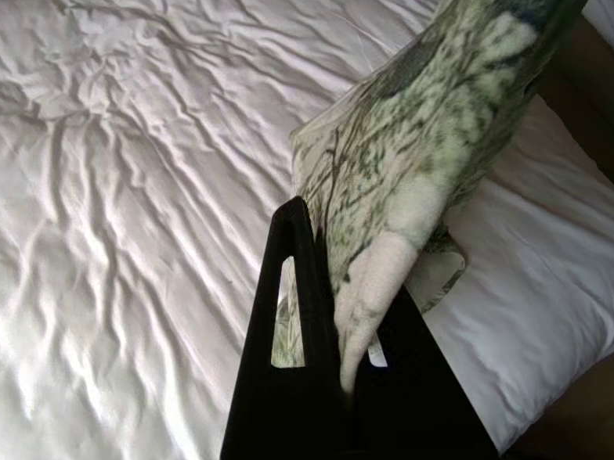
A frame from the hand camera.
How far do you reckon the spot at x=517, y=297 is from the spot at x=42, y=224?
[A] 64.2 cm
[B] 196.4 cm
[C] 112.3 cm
A
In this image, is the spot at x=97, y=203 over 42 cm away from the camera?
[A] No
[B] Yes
B
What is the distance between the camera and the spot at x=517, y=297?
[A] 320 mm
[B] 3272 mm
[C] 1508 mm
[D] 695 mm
D
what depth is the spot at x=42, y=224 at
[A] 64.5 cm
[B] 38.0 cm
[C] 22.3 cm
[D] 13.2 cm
A
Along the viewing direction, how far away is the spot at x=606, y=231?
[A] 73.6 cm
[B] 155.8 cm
A
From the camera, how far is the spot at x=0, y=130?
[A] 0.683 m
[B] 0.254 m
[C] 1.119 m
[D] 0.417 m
A
